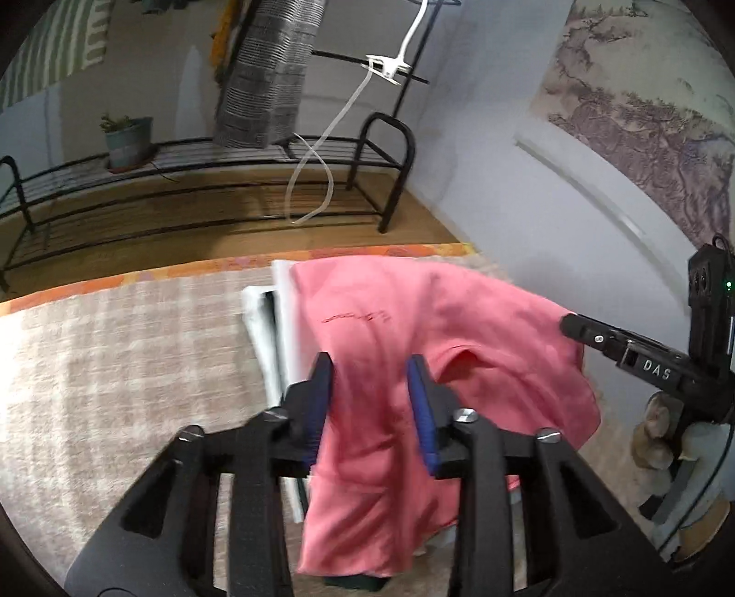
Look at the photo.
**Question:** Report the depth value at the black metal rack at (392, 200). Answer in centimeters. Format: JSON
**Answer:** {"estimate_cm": 87}

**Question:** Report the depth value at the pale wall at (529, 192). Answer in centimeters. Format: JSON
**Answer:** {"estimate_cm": 77}

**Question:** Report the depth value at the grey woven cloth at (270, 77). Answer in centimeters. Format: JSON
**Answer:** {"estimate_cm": 36}

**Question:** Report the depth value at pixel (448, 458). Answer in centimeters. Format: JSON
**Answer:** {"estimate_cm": 6}

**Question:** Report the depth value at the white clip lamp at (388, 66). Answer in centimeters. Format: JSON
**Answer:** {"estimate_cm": 50}

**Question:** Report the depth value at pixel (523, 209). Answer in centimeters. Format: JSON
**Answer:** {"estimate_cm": 81}

